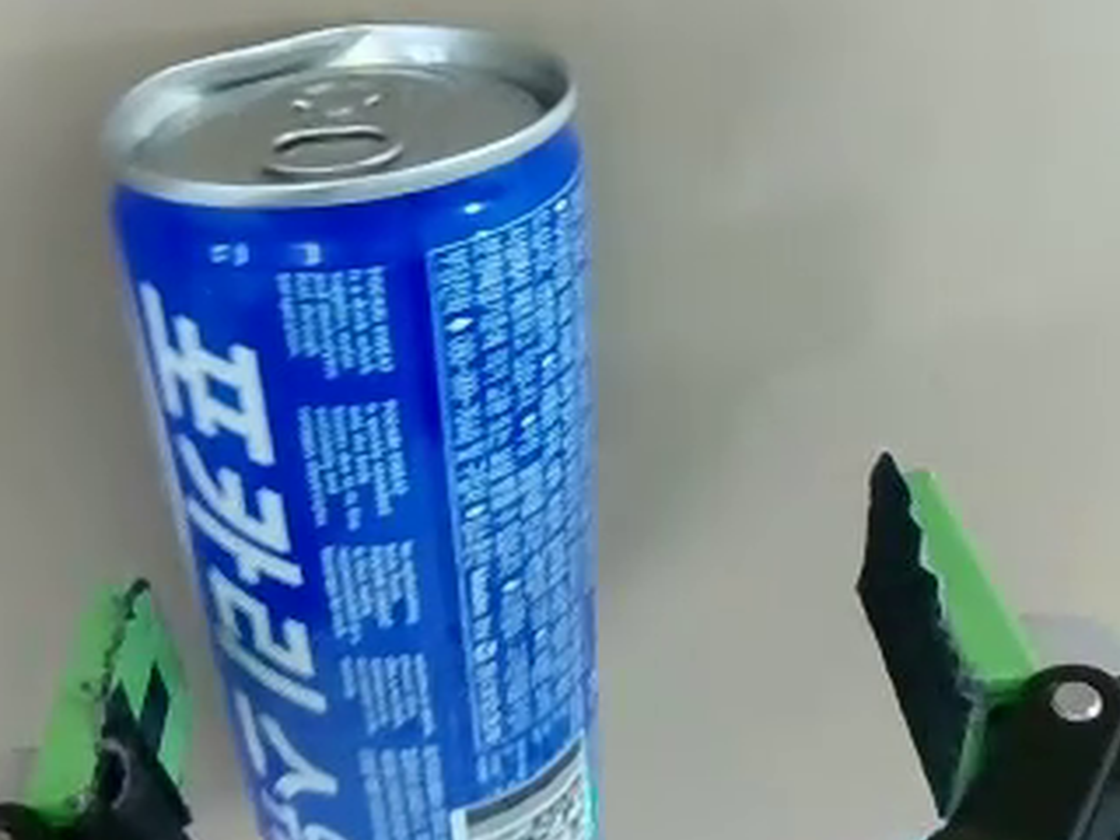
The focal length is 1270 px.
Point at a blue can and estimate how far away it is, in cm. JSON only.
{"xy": [365, 470], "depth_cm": 12.6}
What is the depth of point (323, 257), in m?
0.12
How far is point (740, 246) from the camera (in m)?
0.19
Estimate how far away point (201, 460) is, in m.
0.13
